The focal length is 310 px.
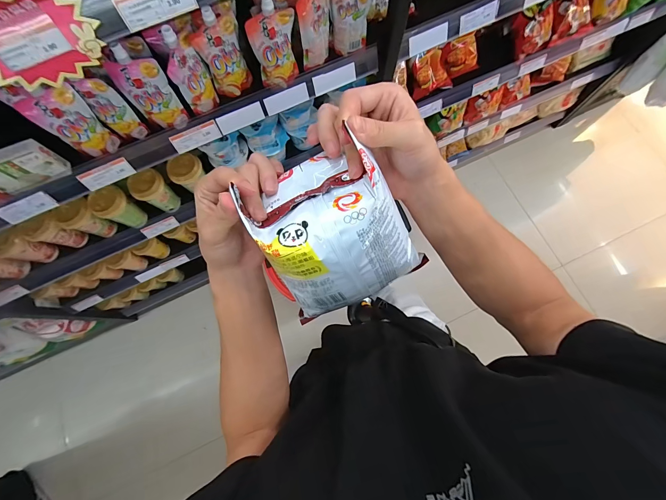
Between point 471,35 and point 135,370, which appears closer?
point 471,35

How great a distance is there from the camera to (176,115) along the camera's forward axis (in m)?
0.578

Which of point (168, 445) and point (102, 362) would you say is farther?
point (168, 445)

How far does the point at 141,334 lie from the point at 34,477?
61.0 cm

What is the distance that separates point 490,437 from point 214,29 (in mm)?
647

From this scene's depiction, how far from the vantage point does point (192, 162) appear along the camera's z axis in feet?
2.427

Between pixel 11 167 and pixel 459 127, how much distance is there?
1.255 m

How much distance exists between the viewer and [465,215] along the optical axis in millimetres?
321

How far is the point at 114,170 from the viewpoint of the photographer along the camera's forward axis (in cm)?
59.4

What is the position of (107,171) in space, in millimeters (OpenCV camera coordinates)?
(-438, -153, 589)

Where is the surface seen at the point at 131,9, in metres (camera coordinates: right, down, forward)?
(-0.254, -0.303, 0.380)

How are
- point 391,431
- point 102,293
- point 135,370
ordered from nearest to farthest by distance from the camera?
point 391,431
point 102,293
point 135,370

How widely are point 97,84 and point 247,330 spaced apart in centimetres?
47.2

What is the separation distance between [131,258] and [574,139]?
2098mm

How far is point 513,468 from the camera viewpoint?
0.179 meters

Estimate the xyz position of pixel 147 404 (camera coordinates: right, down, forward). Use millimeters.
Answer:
(-937, 779, 1548)

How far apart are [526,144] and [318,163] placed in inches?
74.22

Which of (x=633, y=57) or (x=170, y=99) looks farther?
(x=633, y=57)

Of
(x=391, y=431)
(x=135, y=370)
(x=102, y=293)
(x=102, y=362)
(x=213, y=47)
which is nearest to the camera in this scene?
(x=391, y=431)

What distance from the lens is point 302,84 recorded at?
2.068 ft

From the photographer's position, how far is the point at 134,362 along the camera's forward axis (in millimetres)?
1522

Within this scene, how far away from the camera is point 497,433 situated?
206 millimetres

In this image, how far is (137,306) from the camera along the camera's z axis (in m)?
1.321
